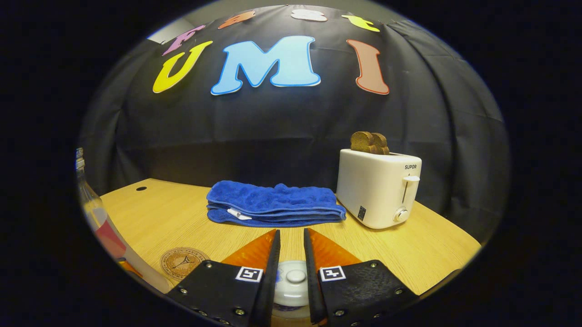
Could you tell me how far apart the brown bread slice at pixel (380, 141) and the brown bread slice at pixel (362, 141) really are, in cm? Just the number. 4.3
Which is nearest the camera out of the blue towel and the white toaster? white toaster
